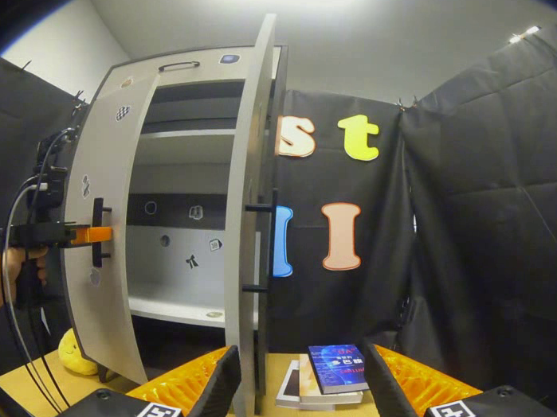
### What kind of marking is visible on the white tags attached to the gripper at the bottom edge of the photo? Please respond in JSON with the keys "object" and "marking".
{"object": "white tags on the gripper", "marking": "black-and-white square fiducial pattern"}

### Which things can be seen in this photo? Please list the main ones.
The photo shows a cabinet with shelves and stickers, dark curtains, colourful letter-shaped decorations, a small stack of books, a yellow object, a wooden table, a hand holding a device with an orange tip, and orange gripper fingers.

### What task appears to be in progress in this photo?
A hand-held gripper at the left appears to be opening or closing a door of the cabinet by its handle.

### How long would a straight line from the spot at pixel <514, 302> to the tall double-door shoe cabinet at <181, 212> be? (in millimeters) Return JSON.
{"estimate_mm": 1009}

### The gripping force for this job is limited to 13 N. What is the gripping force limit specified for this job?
The gripping force limit specified for this job is 13 N.

